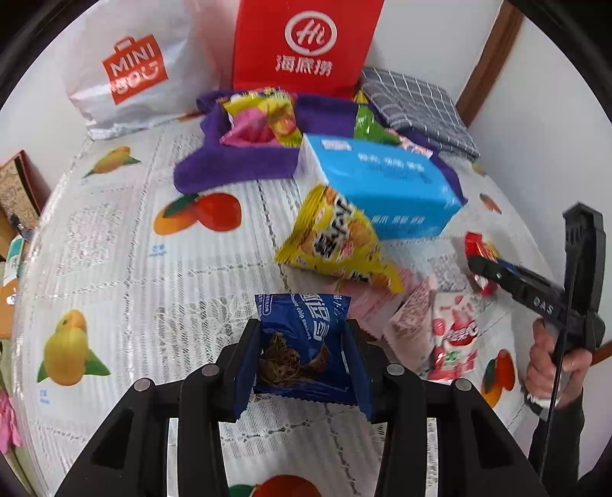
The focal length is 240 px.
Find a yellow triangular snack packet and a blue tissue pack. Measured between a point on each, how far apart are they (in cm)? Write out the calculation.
Yellow triangular snack packet: pixel (337, 245), depth ≈ 15.2 cm
Blue tissue pack: pixel (383, 191), depth ≈ 16.7 cm
Offset across the image ≈ 5.9 cm
Depth offset = 16.7 − 15.2 = 1.5 cm
Straight-line distance = √(offset across the image² + depth offset²) = √(5.9² + 1.5²) = 6.1 cm
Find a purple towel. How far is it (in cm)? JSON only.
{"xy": [237, 164], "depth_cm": 20.7}
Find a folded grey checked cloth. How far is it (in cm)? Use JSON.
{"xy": [417, 107], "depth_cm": 39.0}
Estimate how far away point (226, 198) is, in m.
0.208
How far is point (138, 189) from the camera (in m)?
0.195
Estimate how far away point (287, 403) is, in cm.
12.7
